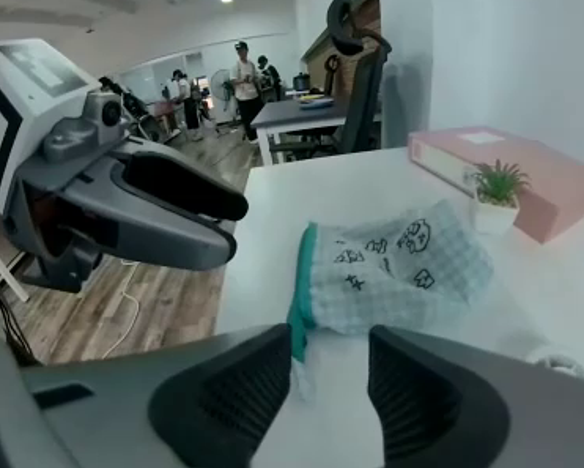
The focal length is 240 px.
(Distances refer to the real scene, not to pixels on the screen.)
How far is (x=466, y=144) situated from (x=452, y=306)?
33.0 centimetres

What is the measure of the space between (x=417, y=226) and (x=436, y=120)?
1.907 feet

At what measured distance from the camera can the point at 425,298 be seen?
0.545 ft

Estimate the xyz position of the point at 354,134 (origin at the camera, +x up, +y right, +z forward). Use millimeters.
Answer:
(292, 179, 640)

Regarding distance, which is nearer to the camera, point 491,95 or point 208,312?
point 491,95

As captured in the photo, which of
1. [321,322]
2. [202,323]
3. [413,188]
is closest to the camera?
[321,322]

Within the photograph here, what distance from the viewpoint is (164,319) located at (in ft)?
3.837

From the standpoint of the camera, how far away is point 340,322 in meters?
0.183

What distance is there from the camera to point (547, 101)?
11.83 inches

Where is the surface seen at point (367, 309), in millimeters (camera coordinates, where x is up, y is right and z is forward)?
(-62, 59, 181)

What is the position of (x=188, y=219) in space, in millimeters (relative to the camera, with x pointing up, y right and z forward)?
(7, -60, 135)

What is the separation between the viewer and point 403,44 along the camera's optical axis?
58.9 centimetres

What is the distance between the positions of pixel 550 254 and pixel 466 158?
18.3 centimetres

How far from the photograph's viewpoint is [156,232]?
11.6cm

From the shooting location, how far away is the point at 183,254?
128mm

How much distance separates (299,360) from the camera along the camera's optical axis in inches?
6.82

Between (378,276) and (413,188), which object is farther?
(413,188)

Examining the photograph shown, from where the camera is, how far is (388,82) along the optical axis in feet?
2.599

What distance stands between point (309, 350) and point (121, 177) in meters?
0.180

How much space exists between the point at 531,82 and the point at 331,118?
3.257 feet

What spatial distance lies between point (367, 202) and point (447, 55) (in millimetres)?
538

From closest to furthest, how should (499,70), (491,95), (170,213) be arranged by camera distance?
(170,213) < (499,70) < (491,95)

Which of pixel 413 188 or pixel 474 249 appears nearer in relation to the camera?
pixel 474 249
